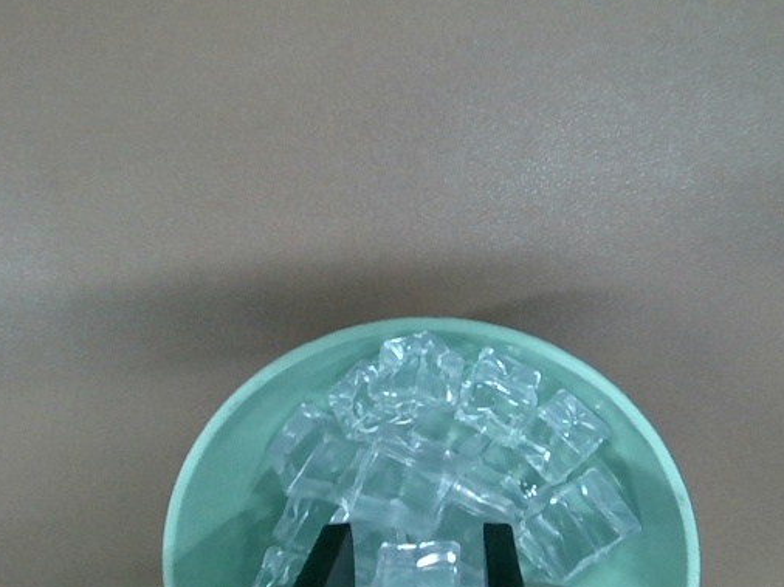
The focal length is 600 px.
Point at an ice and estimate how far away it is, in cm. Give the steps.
Pixel: (499, 397)
Endpoints: (466, 379), (530, 413)
Size in the image = sqrt((530 - 466)**2 + (413 - 379)**2) = 72 px
Physical size ~ 2.1 cm
Distance from the camera = focal length * physical size / size in the image = 600 * 2.1 / 72 = 17.5 cm
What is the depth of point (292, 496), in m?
0.178
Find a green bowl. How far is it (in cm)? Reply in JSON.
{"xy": [226, 502], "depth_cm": 16.6}
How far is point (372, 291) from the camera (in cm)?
19.3
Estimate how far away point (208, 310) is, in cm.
19.7
